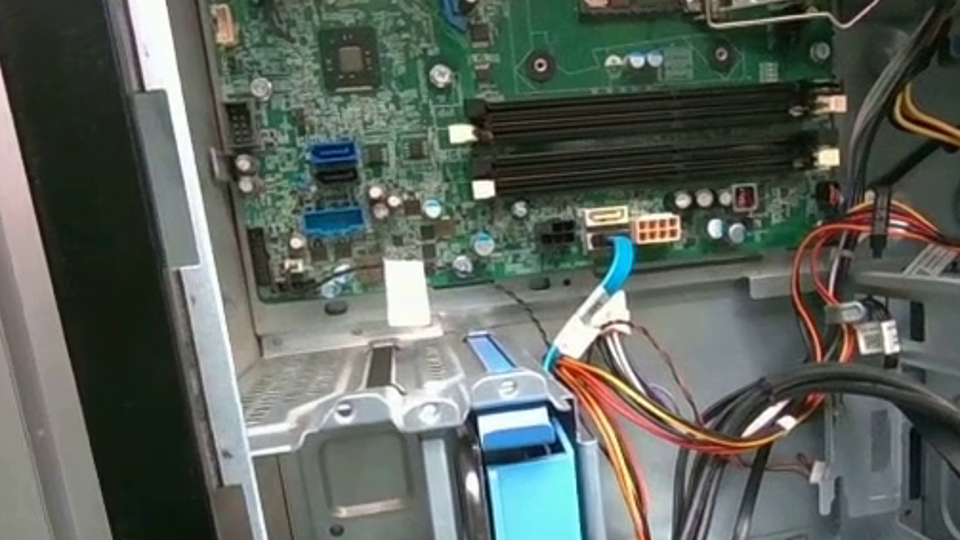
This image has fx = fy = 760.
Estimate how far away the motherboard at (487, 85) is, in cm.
30.1
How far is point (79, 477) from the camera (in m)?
0.31
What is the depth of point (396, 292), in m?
0.25
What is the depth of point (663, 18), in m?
0.30
